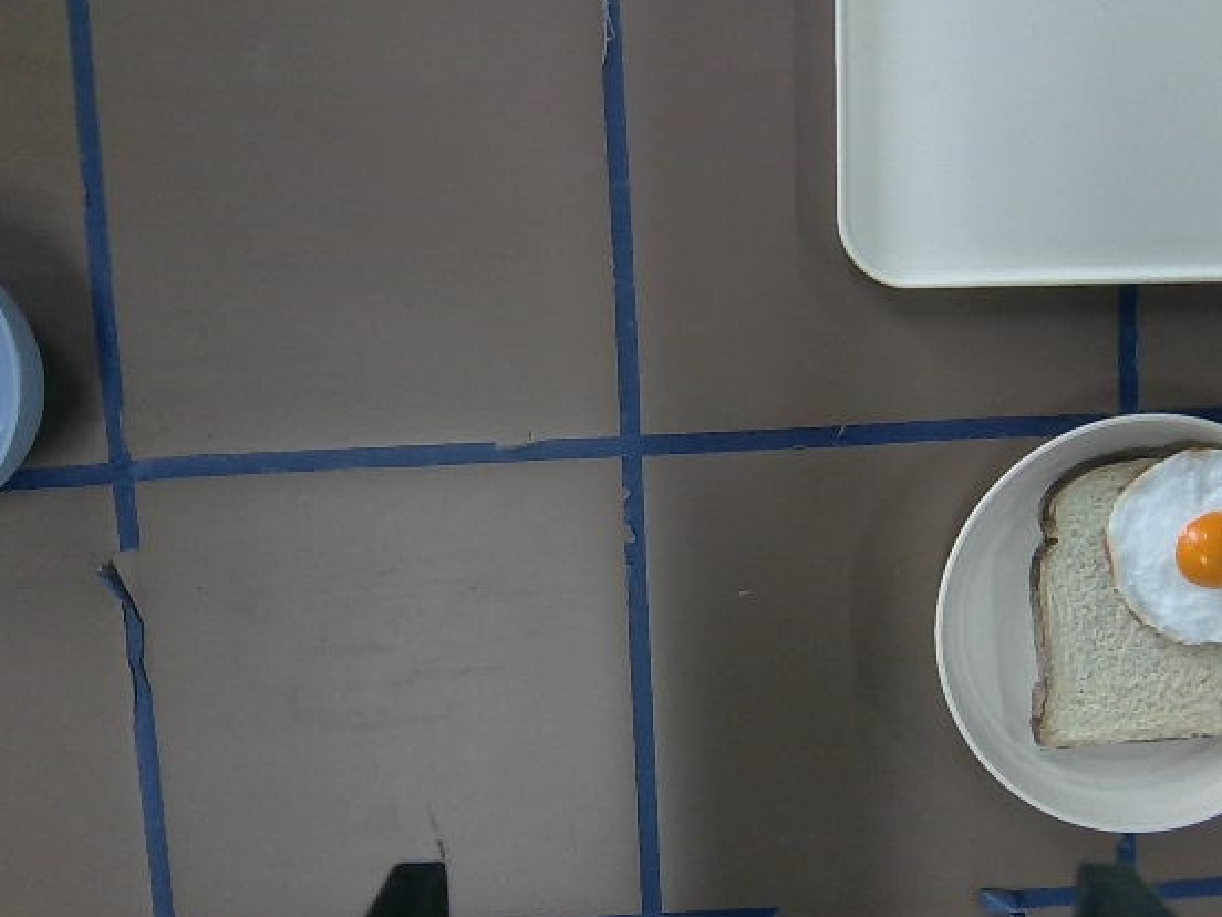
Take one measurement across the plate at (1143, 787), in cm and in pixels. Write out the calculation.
Physical span ≈ 19.9 cm
Edge pixels: (1143, 415), (1143, 831)
Span in the image = 831 - 415 = 416 px
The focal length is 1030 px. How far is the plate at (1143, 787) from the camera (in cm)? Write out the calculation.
Depth = focal length · physical span / span in the image = 1030 · 19.9 / 416 = 49.3 cm
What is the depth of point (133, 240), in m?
0.475
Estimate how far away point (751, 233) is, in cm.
48.3
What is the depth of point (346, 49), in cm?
46.9
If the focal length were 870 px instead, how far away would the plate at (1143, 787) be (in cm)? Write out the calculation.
Depth = focal length · physical span / span in the image = 870 · 19.9 / 416 = 41.6 cm
